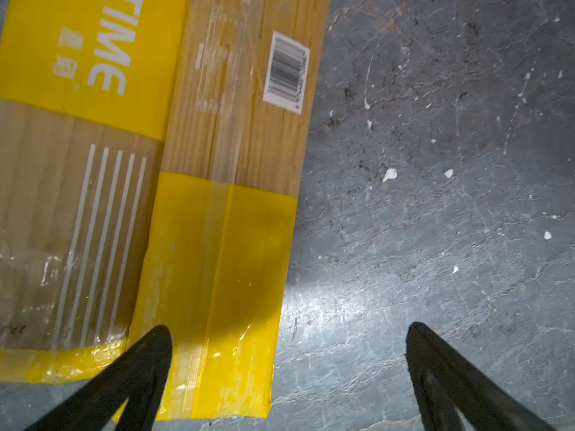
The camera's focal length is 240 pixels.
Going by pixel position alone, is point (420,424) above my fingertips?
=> no
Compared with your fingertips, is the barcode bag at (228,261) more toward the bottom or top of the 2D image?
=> top
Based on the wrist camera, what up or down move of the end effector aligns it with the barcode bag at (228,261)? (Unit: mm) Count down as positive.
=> -4
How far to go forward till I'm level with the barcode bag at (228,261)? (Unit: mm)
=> 43
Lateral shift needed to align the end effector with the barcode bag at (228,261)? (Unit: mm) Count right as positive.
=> -33
